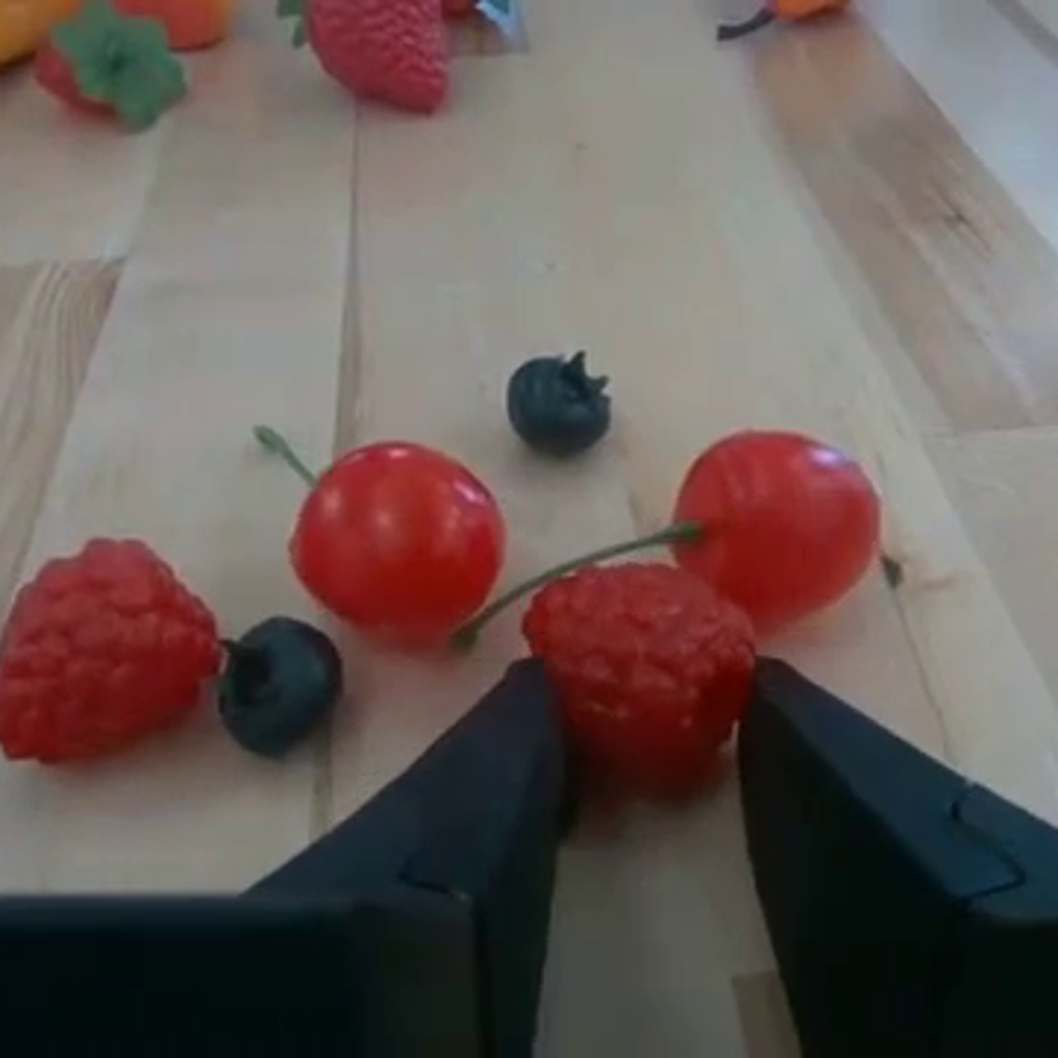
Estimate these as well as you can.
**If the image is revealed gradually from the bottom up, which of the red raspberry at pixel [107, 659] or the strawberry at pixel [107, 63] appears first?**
The red raspberry

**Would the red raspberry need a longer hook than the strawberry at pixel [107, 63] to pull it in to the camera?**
No

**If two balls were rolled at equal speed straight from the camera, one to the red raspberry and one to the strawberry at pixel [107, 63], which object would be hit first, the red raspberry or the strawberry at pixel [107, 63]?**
The red raspberry

